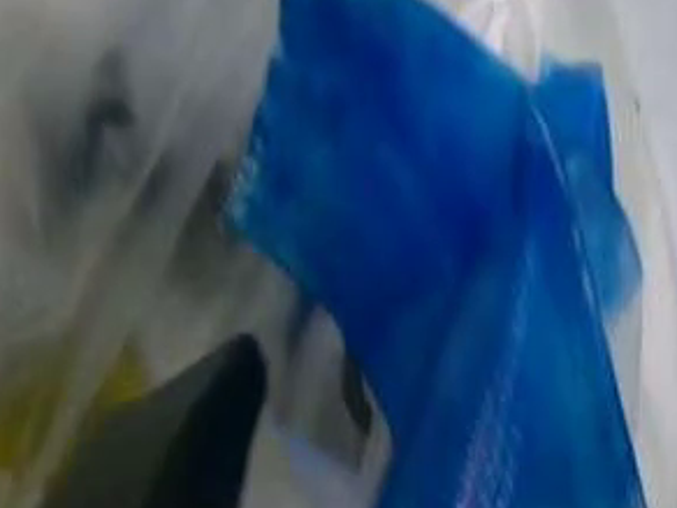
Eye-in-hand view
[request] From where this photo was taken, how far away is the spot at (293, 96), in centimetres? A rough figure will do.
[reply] Around 15 cm.
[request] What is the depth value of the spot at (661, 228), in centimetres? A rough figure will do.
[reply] Approximately 20 cm.
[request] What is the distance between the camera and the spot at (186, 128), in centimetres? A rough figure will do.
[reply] Depth: 22 cm.
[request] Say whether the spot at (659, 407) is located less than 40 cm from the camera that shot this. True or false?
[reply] true
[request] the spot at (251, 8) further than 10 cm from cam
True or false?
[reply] true
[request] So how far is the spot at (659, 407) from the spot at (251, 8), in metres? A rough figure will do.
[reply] That's roughly 0.14 m.
